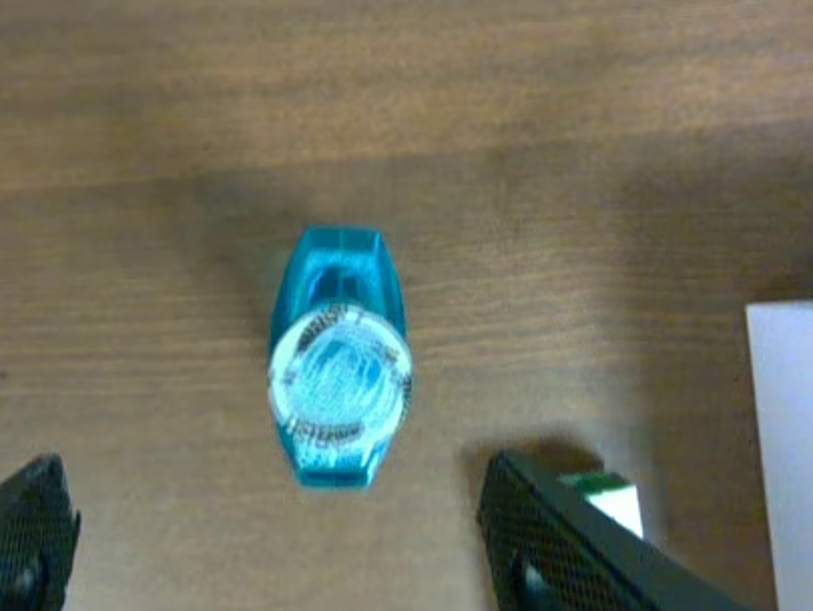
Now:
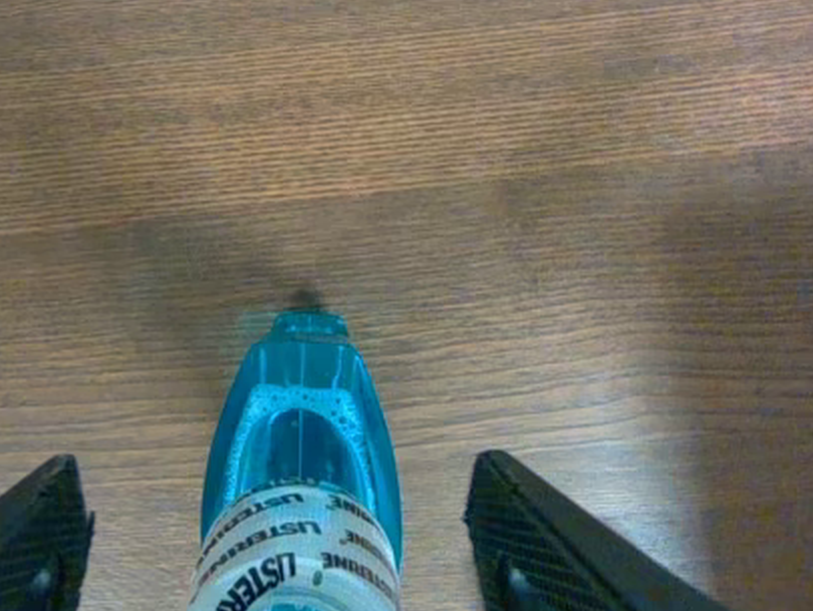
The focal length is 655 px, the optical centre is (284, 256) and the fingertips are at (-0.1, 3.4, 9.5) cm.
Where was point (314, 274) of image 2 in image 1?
[338, 219]
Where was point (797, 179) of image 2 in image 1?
[730, 153]
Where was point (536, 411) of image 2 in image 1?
[515, 335]
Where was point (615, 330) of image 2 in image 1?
[580, 271]
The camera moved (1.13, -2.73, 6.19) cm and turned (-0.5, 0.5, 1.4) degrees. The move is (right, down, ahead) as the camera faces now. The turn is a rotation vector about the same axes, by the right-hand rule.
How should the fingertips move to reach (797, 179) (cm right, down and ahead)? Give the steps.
Same point in image 1: (730, 153)
Lens distortion: small
Corrected for the turn = (730, 153) rotated by (0.5, -0.5, -1.4) degrees = (720, 137)
Shift in x = 720 - 797 = -77 px
Pixels from centre = 720 - 284 = 436 px
Depth = (focal length * move right - pixels from centre * move ahead) / shift = (655 * 1.13 - 436 * 6.19) / (-77) = (740.15 - 2698.84) / (-77) = -1958.69 / (-77) = 25.4 cm
Right of the camera ~ 20.2 cm
Down from the camera ~ -3.0 cm
From the fingertips = (right, down, depth) - fingertips = (20.2, -3.0, 25.4) - (-0.1, 3.4, 9.5) = (20.3, -6.4, 15.9) cm
Would the fingertips close on that exact spot? no
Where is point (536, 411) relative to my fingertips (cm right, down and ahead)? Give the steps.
Same point in image 1: (515, 335)
Lens distortion: small
Corrected for the turn = (515, 335) rotated by (0.5, -0.5, -1.4) degrees = (510, 323)
Shift in y = 323 - 411 = -88 px
Pixels from centre = 323 - 256 = 67 px
Depth = (focal length * move down - pixels from centre * move ahead) / shift = (655 * (-2.73) - 67 * 6.19) / (-88) = (-1788.15 - 414.73) / (-88) = -2202.88 / (-88) = 25.0 cm
Right of the camera = (x - centre x) * depth / focal length = (536 - 284) * 25.0 / 655 = 9.6 cm
Down from the camera = (y - centre y) * depth / focal length = (411 - 256) * 25.0 / 655 = 5.9 cm
From the fingertips = (right, down, depth) - fingertips = (9.6, 5.9, 25.0) - (-0.1, 3.4, 9.5) = (9.7, 2.5, 15.5) cm
Would the fingertips close on that exact spot? no
